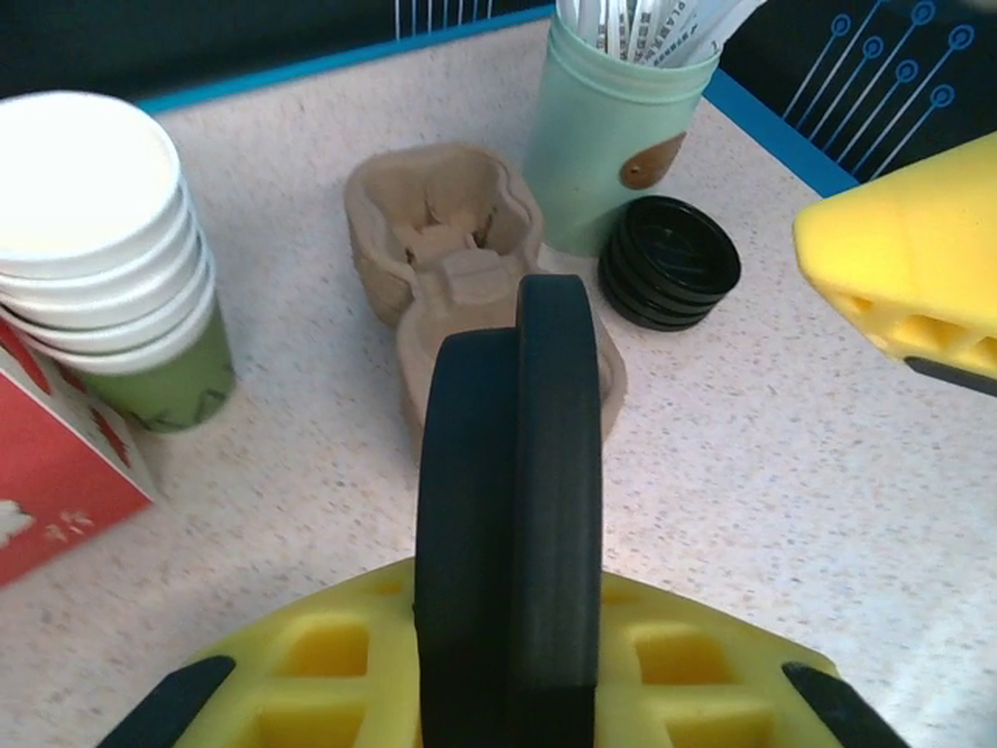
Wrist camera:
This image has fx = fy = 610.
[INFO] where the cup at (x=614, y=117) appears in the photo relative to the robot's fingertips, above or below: above
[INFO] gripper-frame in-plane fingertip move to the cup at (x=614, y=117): 6.3 cm right, 4.4 cm up
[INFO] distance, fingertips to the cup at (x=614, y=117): 34.2 cm
